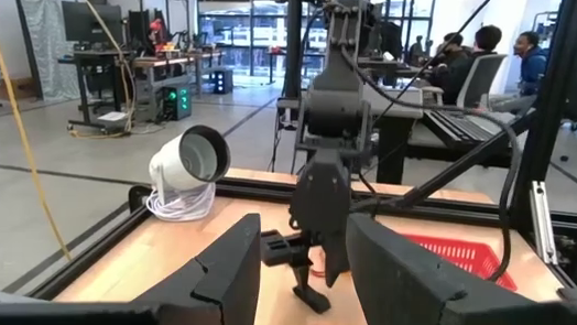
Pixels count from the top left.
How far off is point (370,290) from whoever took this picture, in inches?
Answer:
3.5 in
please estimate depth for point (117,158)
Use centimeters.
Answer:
354.3 cm
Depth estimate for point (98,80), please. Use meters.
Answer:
4.521 m
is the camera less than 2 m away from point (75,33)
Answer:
no
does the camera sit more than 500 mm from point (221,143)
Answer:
yes
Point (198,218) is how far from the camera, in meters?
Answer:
0.710 m
